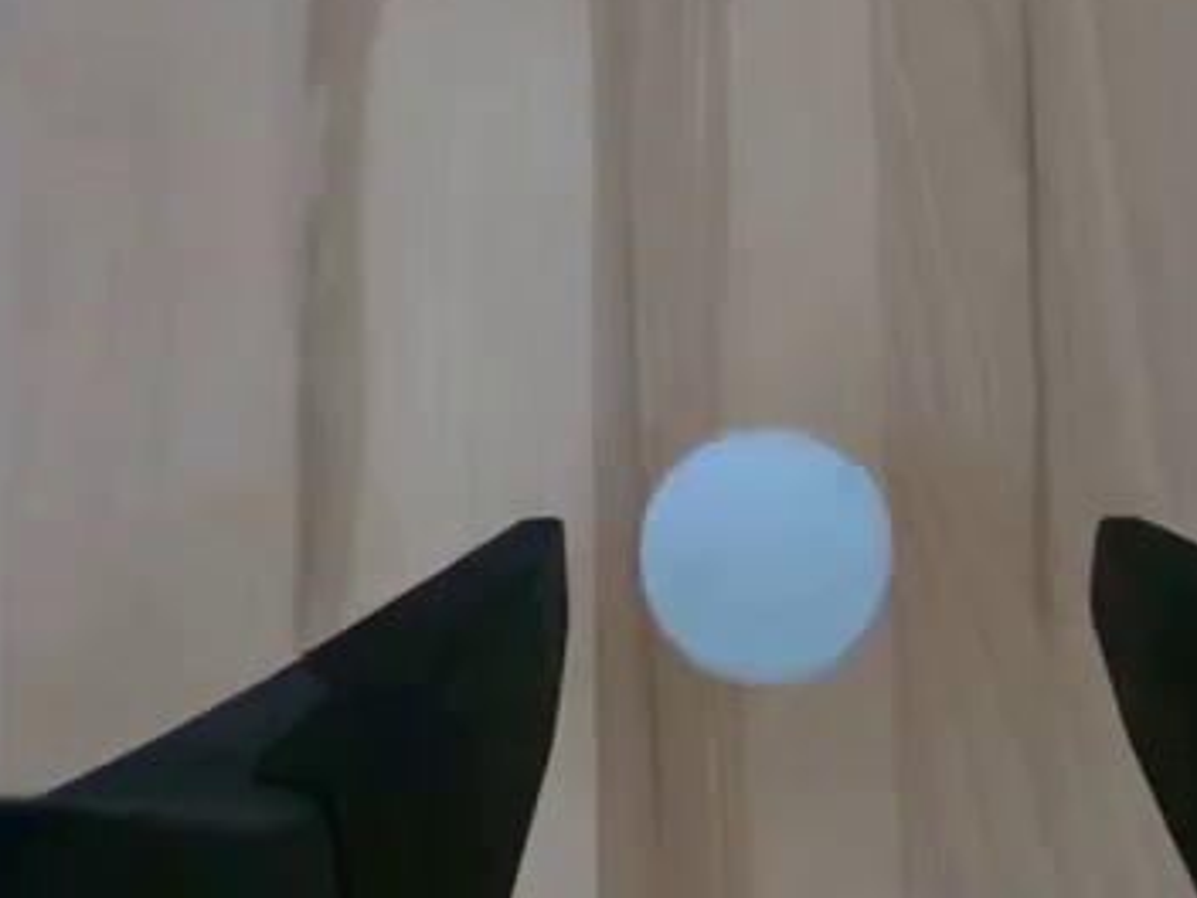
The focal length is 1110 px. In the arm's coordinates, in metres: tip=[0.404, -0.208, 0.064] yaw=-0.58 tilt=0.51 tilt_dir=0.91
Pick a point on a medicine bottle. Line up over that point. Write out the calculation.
Medicine bottle: pixel (763, 549)
Where the gripper would land: (832, 572)
Offset right in the image ≈ -0.007 m
Offset up in the image ≈ 0.002 m
Image right, in the arm's axes = (cos(yaw), sin(yaw)) = (cos(-0.58), sin(-0.58)) = (0.836, -0.548)
Image up, in the arm's axes = (-sin(yaw), cos(yaw)) = (0.548, 0.836)
Move = offset right × image right + offset up × image up = -0.007 × (0.836, -0.548) + 0.002 × (0.548, 0.836) = (-0.005, 0.006) m
Target = tip + move = (0.404, -0.208) + (-0.005, 0.006) = (0.399, -0.202) m
Length of the move = √((-0.005)² + 0.006²) = 0.008 m
Lined up before moving (within 0.02 m)? 0.008 < 0.02, so yes
